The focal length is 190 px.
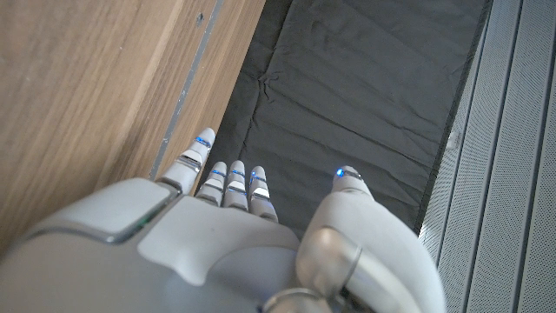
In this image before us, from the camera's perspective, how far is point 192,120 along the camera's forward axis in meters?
0.318

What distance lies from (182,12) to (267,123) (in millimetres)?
451

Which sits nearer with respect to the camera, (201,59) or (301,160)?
(201,59)

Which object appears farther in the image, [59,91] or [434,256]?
[434,256]

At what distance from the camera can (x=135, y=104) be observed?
173 mm

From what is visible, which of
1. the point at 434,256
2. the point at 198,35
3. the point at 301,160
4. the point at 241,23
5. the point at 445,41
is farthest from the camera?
the point at 434,256

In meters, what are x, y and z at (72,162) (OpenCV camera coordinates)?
(-0.138, 0.001, 0.131)

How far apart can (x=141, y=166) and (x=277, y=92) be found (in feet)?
1.694

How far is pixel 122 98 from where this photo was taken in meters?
0.156

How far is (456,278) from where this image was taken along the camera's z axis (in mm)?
1169

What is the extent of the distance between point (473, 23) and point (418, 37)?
24.7 cm

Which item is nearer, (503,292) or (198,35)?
(198,35)

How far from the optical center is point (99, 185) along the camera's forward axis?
0.534ft

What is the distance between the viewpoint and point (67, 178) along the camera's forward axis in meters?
0.132

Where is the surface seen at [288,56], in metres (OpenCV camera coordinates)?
(0.051, -0.337, 0.668)

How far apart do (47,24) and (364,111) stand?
79.5 centimetres

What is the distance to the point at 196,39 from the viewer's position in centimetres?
24.2

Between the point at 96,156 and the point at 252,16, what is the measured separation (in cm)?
46.6

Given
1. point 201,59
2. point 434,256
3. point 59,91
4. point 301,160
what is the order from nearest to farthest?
1. point 59,91
2. point 201,59
3. point 301,160
4. point 434,256

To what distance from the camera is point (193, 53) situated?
0.807 ft

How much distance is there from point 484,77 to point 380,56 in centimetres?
130.5

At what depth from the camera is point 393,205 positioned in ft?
2.479

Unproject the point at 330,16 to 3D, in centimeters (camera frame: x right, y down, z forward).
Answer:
(20.4, -48.6, 69.8)
